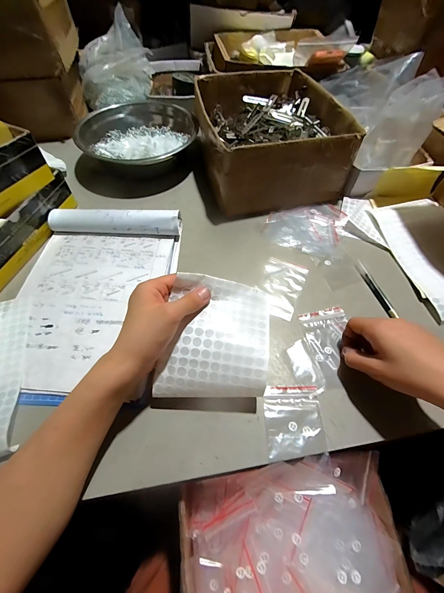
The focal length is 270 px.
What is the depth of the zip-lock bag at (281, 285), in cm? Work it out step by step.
Edge pixels: (290, 262), (270, 315)
Actual size: about 8.9 cm
Size in the image = sqrt((290 - 270)^2 + (315 - 262)^2) = 57 px
Distance = focal length * actual size / size in the image = 270 * 8.9 / 57 = 42.2 cm
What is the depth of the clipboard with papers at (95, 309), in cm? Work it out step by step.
Edge pixels: (66, 209), (66, 395)
Actual size: about 28.0 cm
Size in the image = 395 - 209 = 186 px
Distance = focal length * actual size / size in the image = 270 * 28.0 / 186 = 40.6 cm
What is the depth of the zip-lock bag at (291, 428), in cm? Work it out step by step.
Edge pixels: (291, 387), (291, 459)
Actual size: about 8.5 cm
Size in the image = 459 - 387 = 72 px
Distance = focal length * actual size / size in the image = 270 * 8.5 / 72 = 31.9 cm
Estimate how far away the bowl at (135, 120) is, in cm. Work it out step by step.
Edge pixels: (75, 144), (198, 125)
Actual size: about 27.1 cm
Size in the image = sqrt((198 - 75)^2 + (144 - 125)^2) = 124 px
Distance = focal length * actual size / size in the image = 270 * 27.1 / 124 = 59.0 cm
